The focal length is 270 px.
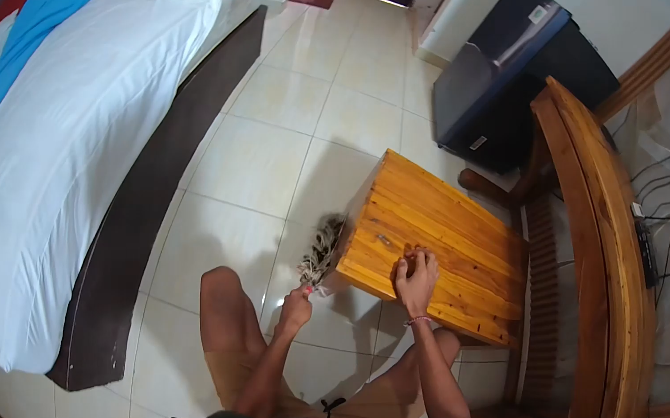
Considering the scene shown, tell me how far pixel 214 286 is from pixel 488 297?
0.695m

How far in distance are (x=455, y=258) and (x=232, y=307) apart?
561mm

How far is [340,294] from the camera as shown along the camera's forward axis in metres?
0.919

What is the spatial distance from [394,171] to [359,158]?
47.6 centimetres

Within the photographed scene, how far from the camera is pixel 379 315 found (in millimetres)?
905

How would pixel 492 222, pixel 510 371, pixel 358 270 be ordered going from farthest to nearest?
pixel 510 371 > pixel 492 222 > pixel 358 270

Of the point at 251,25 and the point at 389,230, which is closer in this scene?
the point at 389,230

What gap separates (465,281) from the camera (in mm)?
634

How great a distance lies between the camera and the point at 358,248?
23.31 inches

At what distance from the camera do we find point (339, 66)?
1.458 metres

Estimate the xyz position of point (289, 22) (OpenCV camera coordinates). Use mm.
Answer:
(-319, -1256, 1502)

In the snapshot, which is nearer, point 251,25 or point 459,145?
point 251,25

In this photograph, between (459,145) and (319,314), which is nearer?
(319,314)

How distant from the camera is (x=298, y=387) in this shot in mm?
749

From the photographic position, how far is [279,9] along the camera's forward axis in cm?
149.5

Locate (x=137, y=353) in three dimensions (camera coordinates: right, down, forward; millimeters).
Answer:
(-668, 459, 629)

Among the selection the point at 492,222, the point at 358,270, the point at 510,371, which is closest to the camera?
the point at 358,270

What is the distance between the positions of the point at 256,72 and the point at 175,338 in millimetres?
1252

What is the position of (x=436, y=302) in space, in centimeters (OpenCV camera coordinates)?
(24.1, 22.2, 59.0)

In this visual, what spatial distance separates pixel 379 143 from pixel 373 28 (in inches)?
53.47

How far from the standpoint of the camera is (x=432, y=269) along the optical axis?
56.7 cm

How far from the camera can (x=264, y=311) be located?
808 millimetres

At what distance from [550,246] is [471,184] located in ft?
1.730
